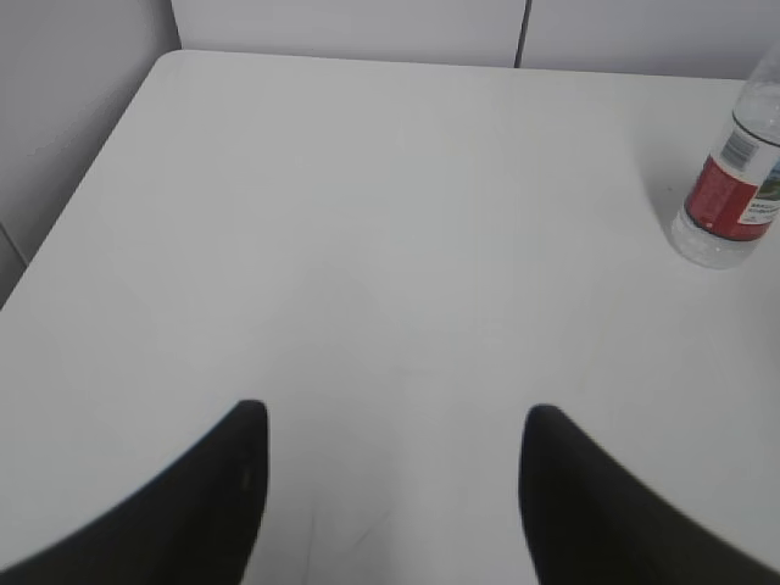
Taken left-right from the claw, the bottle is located 210 mm to the right.
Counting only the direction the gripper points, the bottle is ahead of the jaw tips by 275 mm.
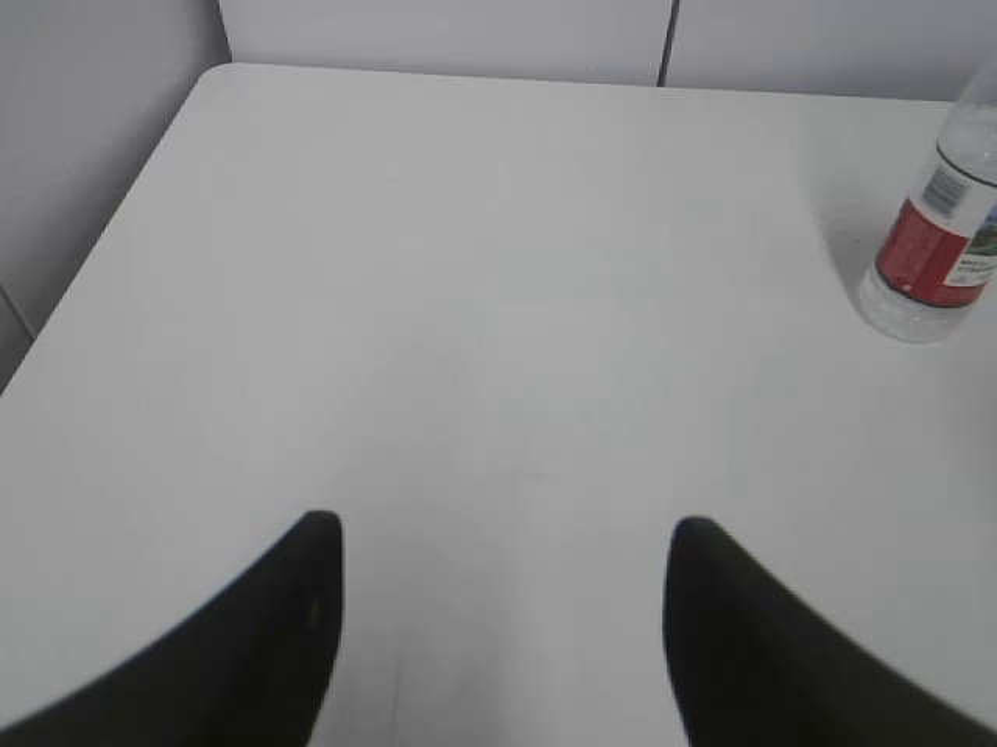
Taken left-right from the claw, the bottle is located 210 mm to the right.
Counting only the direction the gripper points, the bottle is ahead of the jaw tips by 275 mm.
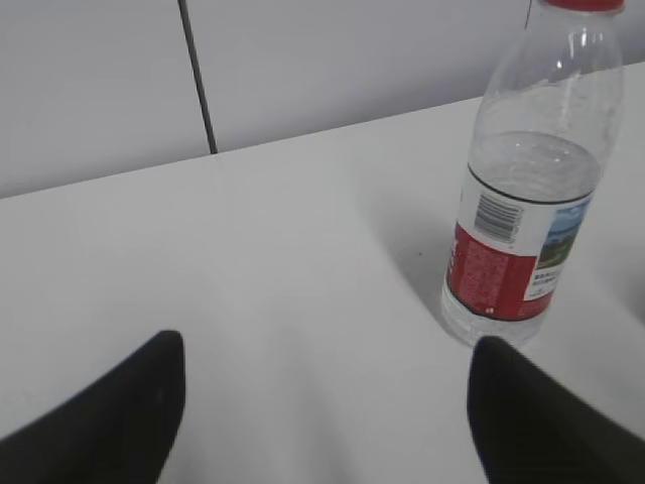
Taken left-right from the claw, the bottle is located 94 mm to the right.
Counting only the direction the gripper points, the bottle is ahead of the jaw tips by 120 mm.
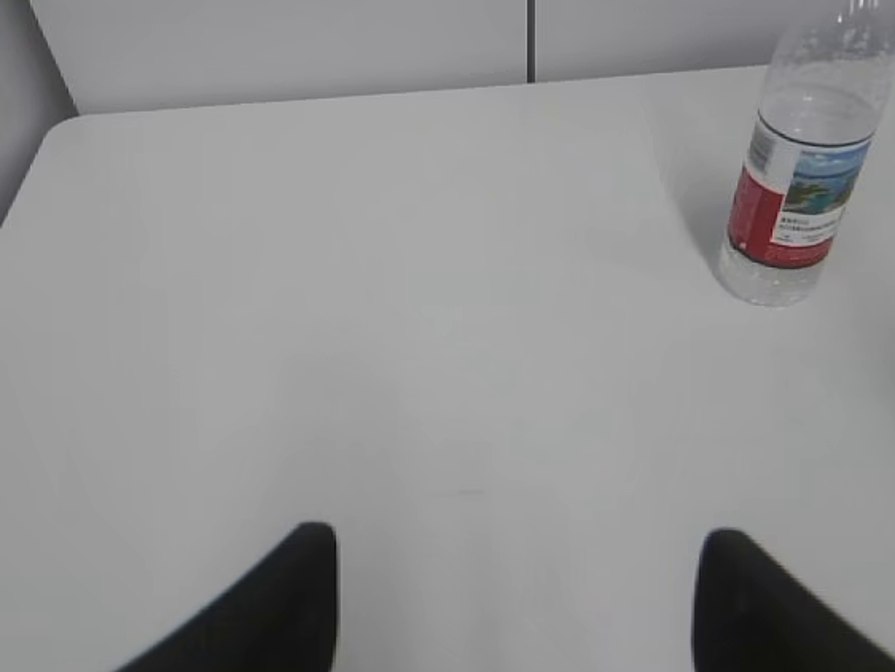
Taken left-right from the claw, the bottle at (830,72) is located 135 mm to the right.
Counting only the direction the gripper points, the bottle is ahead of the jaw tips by 268 mm.
